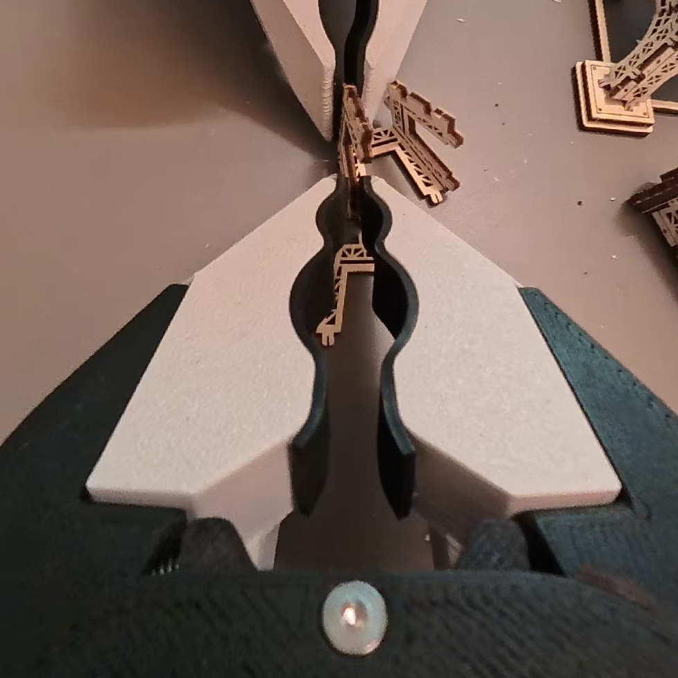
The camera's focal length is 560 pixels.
- deeper object, the spot at (291, 266) vs the spot at (677, 12): The spot at (677, 12).
- the spot at (395, 353) distance from lens: 0.083 metres.
- the spot at (335, 341) distance to camera: 0.154 metres.
- the spot at (215, 510) range from camera: 0.069 metres.
- the spot at (306, 574) or the spot at (393, 133) farther away: The spot at (393, 133).
- the spot at (291, 266)–the spot at (395, 353) distance: 0.027 metres.
- 3D distance between the spot at (393, 133) and the spot at (306, 574): 0.133 metres.
- distance the spot at (215, 510) to the spot at (677, 12): 0.189 metres.
